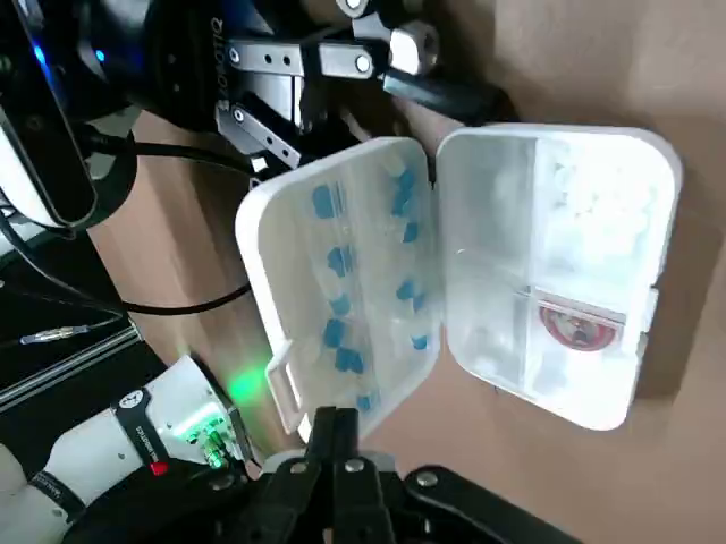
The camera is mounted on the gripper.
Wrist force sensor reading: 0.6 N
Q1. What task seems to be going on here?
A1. Robot arms seem to be handling an open compartment case, perhaps to open or close it.

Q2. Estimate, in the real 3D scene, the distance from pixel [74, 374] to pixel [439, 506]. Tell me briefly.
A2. Approximately 1449 millimetres.

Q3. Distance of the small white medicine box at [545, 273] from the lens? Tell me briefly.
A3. Roughly 152 millimetres.

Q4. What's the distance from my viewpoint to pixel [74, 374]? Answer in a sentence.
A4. It's about 1246 millimetres away.

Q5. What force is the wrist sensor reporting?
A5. The wrist sensor is reporting a force of 0.6 N.

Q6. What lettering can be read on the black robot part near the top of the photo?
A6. The lettering on it reads ROBOTIQ.

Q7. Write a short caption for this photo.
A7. An open white plastic case with compartments sits on a brown surface among robot arms and grippers.

